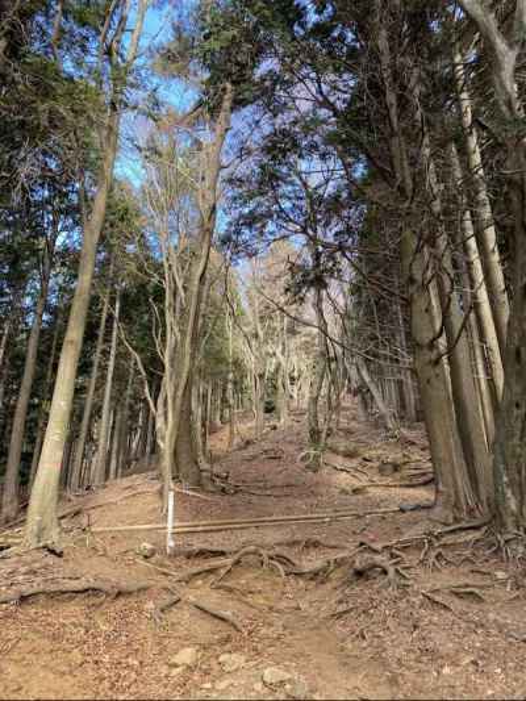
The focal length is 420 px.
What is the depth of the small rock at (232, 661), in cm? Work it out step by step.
Endpoints: (218, 661), (245, 661)
Real size ≈ 19.4 cm
Size in pixels = 245 - 218 = 27 px
Distance = focal length * real size / size in pixels = 420 * 19.4 / 27 = 301.8 cm
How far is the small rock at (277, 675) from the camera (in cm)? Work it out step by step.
Endpoints: (261, 677), (294, 677)
Real size ≈ 20.2 cm
Size in pixels = 294 - 261 = 33 px
Distance = focal length * real size / size in pixels = 420 * 20.2 / 33 = 257.1 cm
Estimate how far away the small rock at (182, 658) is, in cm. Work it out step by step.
Endpoints: (170, 658), (197, 658)
Real size ≈ 19.3 cm
Size in pixels = 197 - 170 = 27 px
Distance = focal length * real size / size in pixels = 420 * 19.3 / 27 = 300.2 cm
